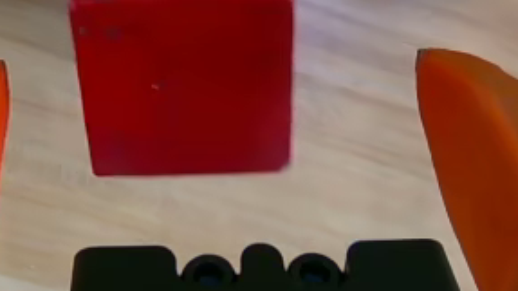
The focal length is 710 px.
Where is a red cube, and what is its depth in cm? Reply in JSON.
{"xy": [181, 4], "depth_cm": 12.3}
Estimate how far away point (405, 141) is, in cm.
18.8
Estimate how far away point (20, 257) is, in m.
0.210
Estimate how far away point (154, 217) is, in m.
0.202
